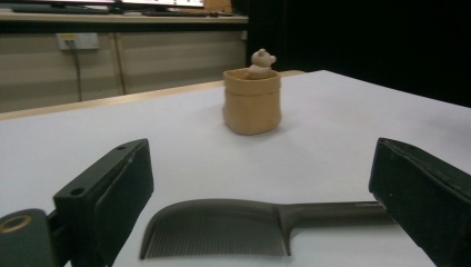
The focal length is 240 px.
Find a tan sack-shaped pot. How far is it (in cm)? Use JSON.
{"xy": [250, 109], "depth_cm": 31.2}
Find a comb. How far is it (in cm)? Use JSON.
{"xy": [201, 226], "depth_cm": 19.2}
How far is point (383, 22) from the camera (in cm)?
86.1
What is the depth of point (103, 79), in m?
1.363
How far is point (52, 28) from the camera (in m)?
1.121
